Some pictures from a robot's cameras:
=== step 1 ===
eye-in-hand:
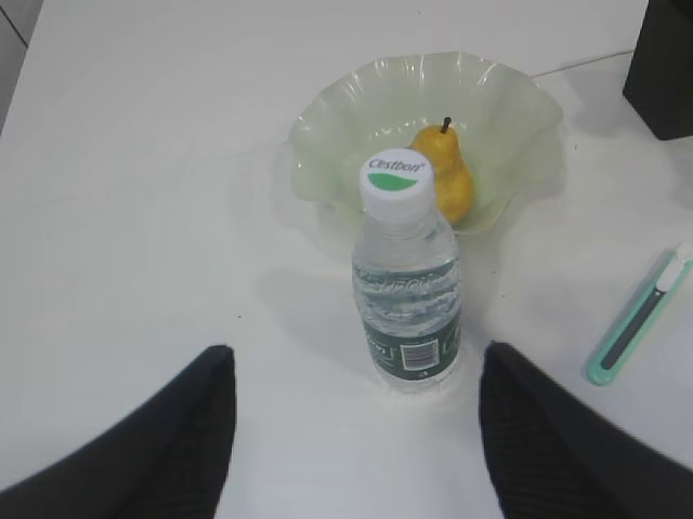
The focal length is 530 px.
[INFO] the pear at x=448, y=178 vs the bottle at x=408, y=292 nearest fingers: bottle
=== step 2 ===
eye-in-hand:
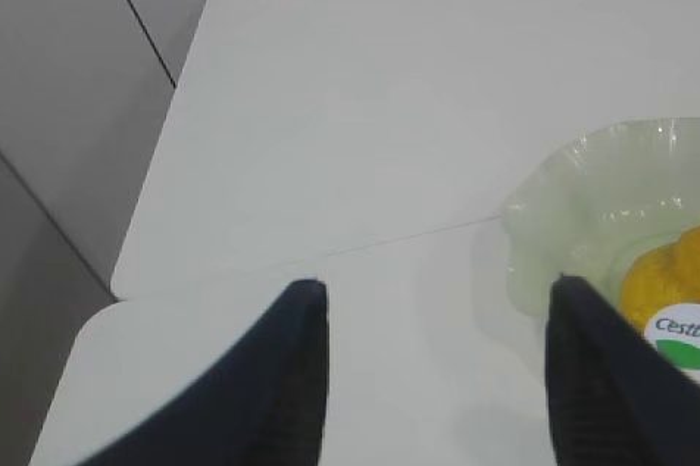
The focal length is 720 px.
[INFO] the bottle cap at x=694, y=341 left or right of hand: right
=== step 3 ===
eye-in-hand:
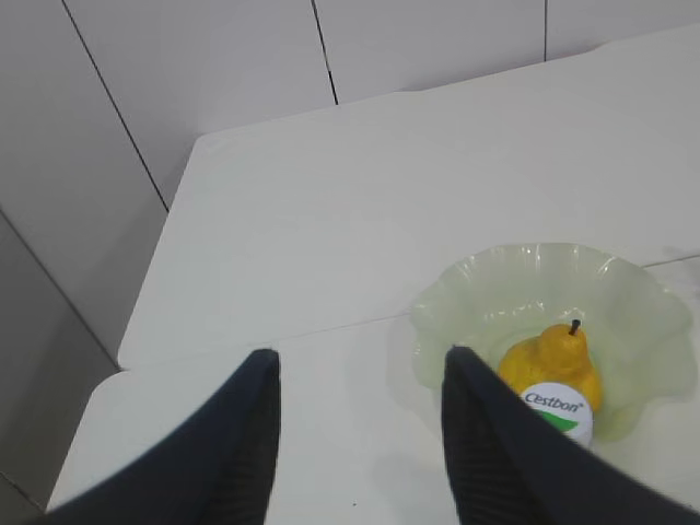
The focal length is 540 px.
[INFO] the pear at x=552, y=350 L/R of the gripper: right
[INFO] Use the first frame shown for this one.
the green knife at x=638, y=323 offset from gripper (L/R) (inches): right by 7.3
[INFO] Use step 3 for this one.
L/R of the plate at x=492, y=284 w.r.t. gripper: right
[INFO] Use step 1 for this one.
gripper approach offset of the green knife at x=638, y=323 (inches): 8.2
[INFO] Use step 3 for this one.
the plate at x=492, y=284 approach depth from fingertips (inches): 14.5
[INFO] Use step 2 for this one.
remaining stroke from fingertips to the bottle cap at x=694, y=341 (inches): 3.9
